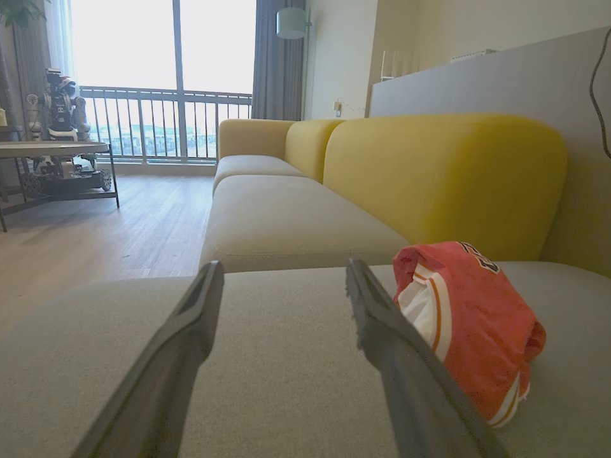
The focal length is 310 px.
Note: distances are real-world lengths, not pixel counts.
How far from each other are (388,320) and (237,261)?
676 mm

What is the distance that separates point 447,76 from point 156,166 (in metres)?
3.111

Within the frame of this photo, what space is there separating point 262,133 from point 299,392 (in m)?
2.580

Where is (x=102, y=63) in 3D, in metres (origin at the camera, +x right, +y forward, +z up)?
(-2.116, 2.981, 1.726)

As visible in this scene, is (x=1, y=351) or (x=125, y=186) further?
(x=125, y=186)

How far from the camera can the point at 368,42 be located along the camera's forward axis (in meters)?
1.851

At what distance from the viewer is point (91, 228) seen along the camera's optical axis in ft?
5.590

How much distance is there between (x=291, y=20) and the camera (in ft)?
9.216

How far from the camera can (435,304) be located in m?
0.293

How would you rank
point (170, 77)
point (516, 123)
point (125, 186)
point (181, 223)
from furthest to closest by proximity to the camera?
point (170, 77)
point (125, 186)
point (181, 223)
point (516, 123)

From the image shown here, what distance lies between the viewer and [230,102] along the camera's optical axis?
11.159 feet

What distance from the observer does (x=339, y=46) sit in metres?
2.309

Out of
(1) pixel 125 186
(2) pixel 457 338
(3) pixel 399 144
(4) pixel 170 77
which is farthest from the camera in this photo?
(4) pixel 170 77

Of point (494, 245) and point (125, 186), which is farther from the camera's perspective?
point (125, 186)

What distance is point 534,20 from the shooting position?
3.699 feet

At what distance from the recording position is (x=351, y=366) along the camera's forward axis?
13.30 inches

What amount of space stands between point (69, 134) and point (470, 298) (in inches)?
111.18

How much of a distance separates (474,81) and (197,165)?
3042 millimetres

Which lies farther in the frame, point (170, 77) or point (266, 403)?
point (170, 77)

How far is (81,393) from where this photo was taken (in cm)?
28.1

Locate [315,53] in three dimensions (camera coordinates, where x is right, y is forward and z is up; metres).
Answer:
(0.091, 2.876, 1.659)

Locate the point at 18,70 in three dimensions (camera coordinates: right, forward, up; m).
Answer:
(-2.618, 2.495, 1.451)

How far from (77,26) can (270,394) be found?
4049 millimetres
